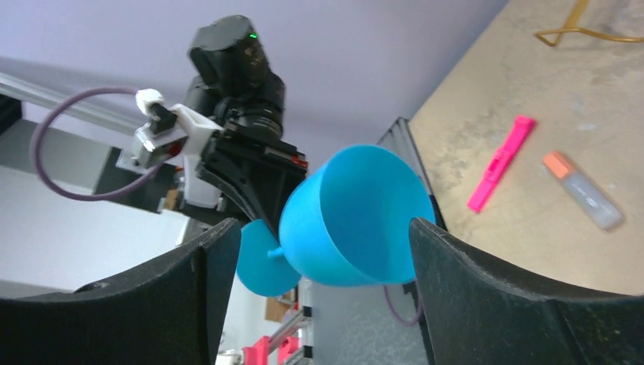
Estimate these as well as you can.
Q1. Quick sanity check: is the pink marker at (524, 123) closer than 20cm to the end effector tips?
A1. No.

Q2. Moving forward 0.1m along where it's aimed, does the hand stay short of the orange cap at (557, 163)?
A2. Yes.

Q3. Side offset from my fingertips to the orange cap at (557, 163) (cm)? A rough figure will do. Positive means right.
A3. 29

